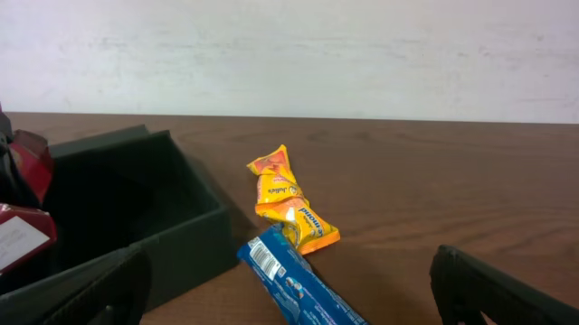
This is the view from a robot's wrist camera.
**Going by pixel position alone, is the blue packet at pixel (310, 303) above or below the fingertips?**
The blue packet at pixel (310, 303) appears below the fingertips in the photo.

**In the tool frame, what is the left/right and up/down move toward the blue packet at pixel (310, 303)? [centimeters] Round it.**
Go 2cm to the right and 12cm down.

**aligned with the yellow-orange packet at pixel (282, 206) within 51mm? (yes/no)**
no

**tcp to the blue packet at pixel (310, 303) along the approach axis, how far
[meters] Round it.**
0.08m ahead.

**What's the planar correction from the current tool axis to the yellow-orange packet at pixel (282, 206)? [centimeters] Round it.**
Shift 1cm to the left and 11cm down.

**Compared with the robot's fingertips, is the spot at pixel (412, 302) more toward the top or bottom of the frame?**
The spot at pixel (412, 302) is closer to the bottom edge than the robot's fingertips.

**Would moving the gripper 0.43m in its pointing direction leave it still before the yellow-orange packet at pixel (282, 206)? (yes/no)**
no

